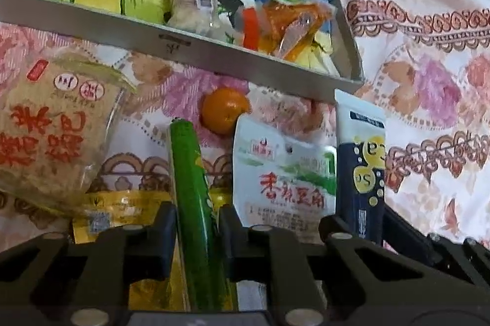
**If the camera image were flipped horizontally, on which side of the white pouch would the yellow packet near (x=120, y=206) appear, right or left?**
Right.

**If the rice-cracker pack and the white pouch swapped places, which way would the white pouch have to move across the image, right or left?**
Left.

**From the camera's view, would pushing the yellow packet near (x=120, y=206) on its left side make it slide toward the small orange fruit near (x=226, y=103)?**
Yes.

**If the small orange fruit near (x=226, y=103) and the rice-cracker pack were packed into a tray keeping their left-to-right order from the photo, which end would the rice-cracker pack go in, right or left?**
Left.

